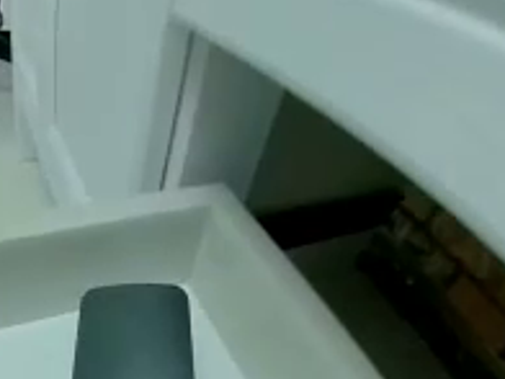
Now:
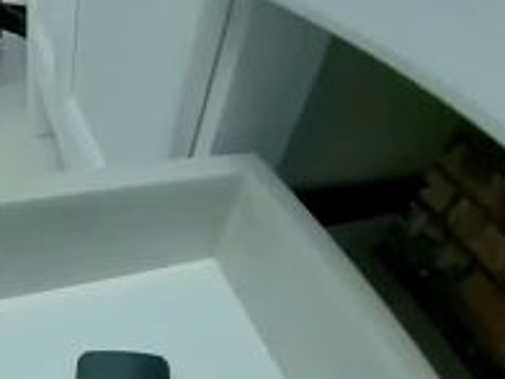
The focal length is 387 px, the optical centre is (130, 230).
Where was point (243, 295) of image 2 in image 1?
[217, 318]
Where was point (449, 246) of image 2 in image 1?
[434, 253]
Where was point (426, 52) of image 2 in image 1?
[352, 104]
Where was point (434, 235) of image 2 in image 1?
[419, 243]
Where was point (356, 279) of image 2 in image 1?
[318, 303]
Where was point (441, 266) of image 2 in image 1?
[428, 273]
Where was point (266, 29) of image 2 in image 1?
[224, 69]
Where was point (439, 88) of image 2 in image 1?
[364, 138]
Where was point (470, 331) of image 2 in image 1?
[457, 336]
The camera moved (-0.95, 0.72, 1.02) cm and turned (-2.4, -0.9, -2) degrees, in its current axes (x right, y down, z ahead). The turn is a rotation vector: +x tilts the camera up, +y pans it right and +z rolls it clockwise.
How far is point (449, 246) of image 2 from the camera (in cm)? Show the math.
In image 1: (434, 253)
Lens distortion: too large to triangulate
Depth by eye ≈ 50.3 cm
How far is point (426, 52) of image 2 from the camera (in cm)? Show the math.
In image 1: (352, 104)
Lens distortion: too large to triangulate
Depth by eye ≈ 6.4 cm
